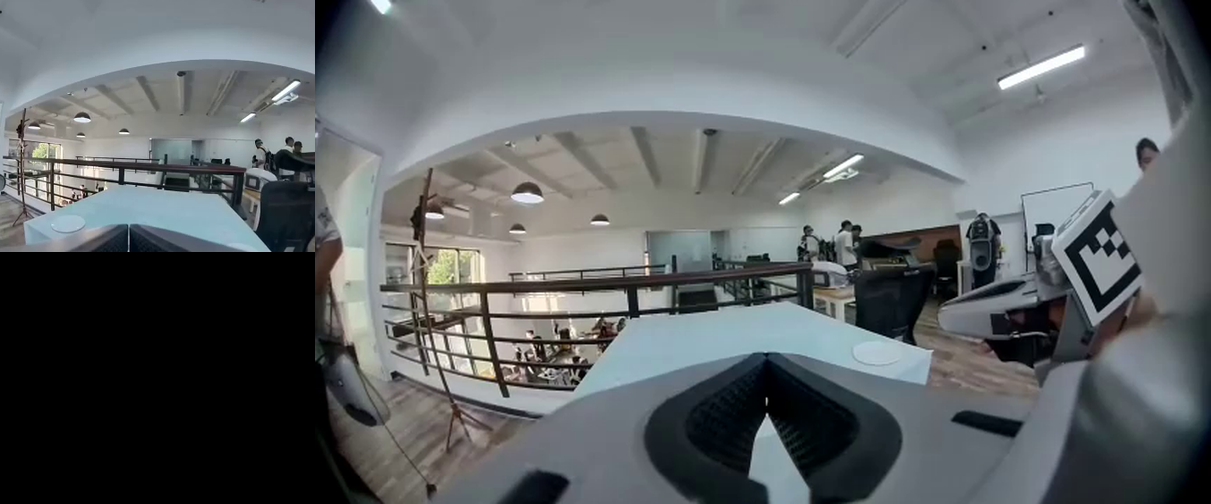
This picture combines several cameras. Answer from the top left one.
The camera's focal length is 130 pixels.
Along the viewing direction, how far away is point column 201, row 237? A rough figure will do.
0.4 metres

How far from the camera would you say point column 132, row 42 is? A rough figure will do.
1.8 metres

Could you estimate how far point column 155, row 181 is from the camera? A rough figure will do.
5.2 metres

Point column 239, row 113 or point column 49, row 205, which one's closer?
point column 49, row 205

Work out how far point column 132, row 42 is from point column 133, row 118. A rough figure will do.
4.9 metres

